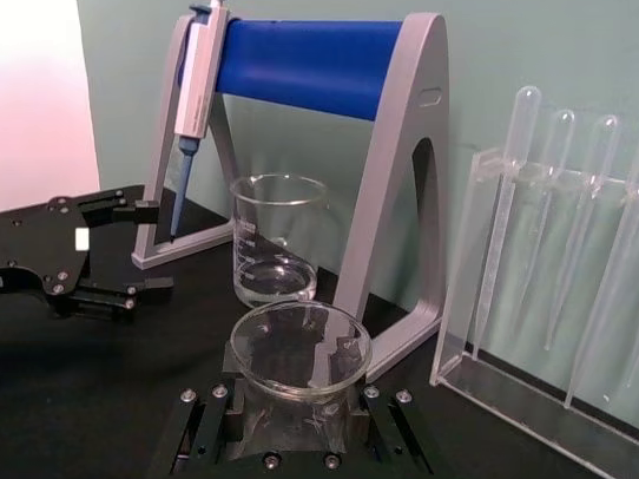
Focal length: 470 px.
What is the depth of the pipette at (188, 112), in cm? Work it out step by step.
Actual span ~ 3.0 cm
Edge pixels: (177, 111), (208, 116)
Span in the image = sqrt((208 - 177)**2 + (116 - 111)**2) = 31 px
Depth = focal length * actual span / span in the image = 470 * 3.0 / 31 = 45.5 cm
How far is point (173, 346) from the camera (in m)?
0.40
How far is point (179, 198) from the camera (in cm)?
45.2
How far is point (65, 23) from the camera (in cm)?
89.4
